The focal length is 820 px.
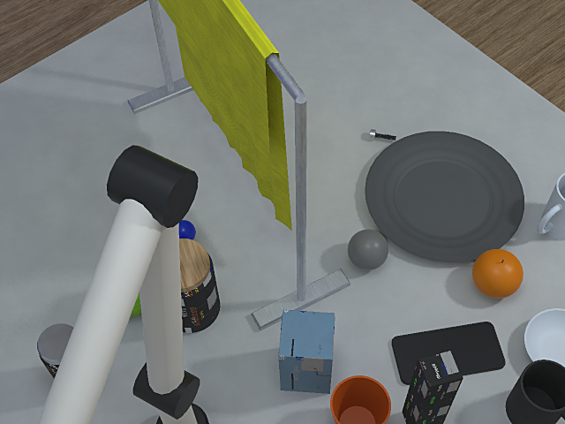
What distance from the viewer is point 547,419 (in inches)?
43.17

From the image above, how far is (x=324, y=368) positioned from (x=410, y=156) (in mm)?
459

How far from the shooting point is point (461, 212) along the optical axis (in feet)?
4.444

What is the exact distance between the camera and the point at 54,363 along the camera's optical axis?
1090mm

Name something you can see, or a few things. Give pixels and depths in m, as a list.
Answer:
- box (432, 389): 1.003 m
- plate (444, 196): 1.372 m
- bowl (564, 341): 1.226 m

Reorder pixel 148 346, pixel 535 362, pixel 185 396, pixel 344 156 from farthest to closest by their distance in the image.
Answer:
pixel 344 156 → pixel 535 362 → pixel 185 396 → pixel 148 346

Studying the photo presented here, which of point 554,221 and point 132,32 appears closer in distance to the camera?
point 554,221

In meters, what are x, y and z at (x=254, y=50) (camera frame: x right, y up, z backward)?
(-0.031, 0.181, -0.921)

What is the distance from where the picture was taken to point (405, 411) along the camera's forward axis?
1.151 m

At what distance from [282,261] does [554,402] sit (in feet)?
1.511

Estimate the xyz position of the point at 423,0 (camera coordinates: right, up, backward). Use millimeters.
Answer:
(455, 683, -2641)

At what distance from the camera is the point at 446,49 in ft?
5.122

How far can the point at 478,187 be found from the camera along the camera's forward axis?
138.1cm

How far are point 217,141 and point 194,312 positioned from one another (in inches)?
14.76

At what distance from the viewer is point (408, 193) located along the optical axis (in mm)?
1377

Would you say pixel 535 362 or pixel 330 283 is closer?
pixel 535 362

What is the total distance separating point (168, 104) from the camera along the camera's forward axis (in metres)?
1.499

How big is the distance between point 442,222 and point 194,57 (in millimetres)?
480
